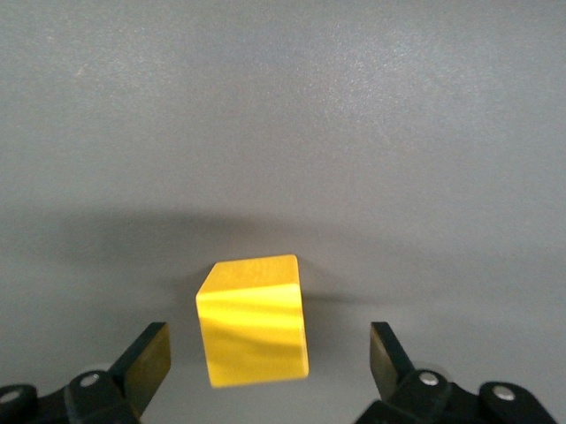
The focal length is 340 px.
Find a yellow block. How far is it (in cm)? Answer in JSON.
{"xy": [248, 298], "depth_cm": 15.4}
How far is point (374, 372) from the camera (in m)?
0.14
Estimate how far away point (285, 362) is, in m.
0.16
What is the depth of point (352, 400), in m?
0.23
